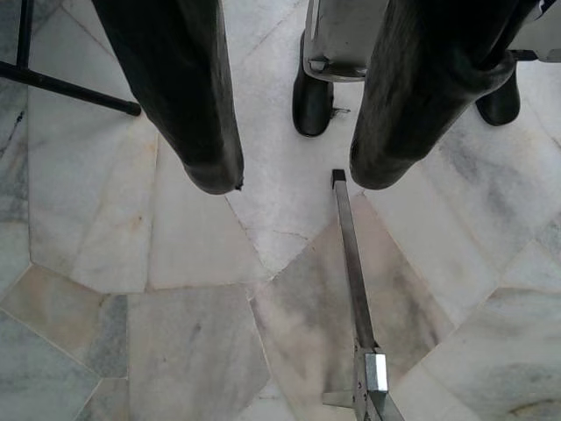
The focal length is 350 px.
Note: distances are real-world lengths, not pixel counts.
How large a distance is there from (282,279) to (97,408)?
42.5 cm

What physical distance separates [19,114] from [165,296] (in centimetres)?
41.6

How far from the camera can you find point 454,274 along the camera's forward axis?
621mm

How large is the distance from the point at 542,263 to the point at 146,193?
0.716m

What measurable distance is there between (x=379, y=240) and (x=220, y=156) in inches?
22.73

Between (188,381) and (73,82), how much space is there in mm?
577

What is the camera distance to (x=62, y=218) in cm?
63.6

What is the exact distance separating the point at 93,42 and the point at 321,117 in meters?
0.420

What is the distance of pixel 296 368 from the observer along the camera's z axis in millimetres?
638

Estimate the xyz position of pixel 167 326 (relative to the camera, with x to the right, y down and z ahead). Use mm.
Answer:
(-208, 208, 640)

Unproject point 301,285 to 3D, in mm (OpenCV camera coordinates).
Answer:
(38, 129, 631)

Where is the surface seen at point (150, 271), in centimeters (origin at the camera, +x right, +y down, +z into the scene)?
(-23.8, 10.6, 63.7)

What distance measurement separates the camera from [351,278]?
16.61 inches

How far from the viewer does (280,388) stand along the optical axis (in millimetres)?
640

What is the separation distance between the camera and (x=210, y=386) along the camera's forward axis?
0.643m

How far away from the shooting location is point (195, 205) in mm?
630

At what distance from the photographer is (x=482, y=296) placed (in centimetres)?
62.2

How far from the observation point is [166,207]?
0.631 meters
